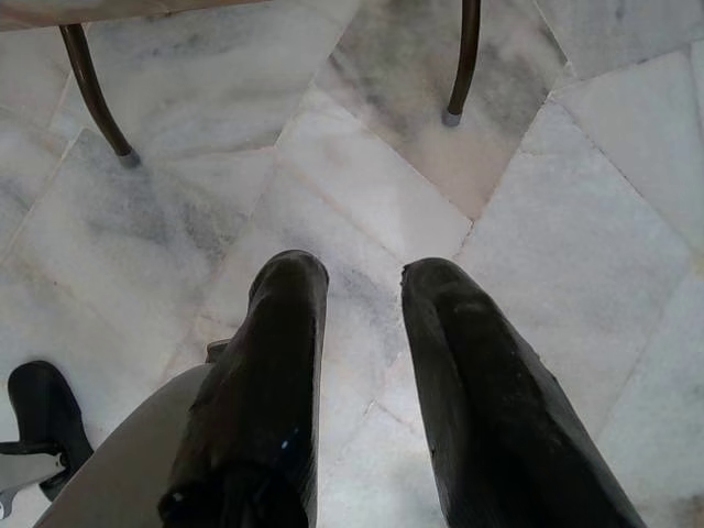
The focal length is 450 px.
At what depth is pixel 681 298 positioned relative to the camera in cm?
67.3

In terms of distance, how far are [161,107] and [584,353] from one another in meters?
0.73

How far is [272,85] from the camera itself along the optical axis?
64.2cm

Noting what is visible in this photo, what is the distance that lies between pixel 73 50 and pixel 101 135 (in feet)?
0.57

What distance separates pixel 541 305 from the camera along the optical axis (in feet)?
2.17

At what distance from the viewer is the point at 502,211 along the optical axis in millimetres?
660

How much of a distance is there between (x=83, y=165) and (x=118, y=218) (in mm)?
91

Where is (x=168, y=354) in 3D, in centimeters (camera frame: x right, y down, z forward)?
(-25.1, 13.5, 61.9)

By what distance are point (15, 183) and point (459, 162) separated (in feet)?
2.09

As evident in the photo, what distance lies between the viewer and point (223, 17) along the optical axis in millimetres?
641

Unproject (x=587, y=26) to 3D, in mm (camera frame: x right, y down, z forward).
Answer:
(375, -359, 668)

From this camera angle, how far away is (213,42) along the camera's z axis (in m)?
0.64

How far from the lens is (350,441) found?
0.63 m

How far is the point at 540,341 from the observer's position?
0.66 meters

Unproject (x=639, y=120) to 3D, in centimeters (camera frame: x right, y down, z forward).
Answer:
(45.9, -21.7, 67.4)

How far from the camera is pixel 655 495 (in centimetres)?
66.4

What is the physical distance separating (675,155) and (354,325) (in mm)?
570

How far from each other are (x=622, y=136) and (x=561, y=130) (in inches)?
3.85
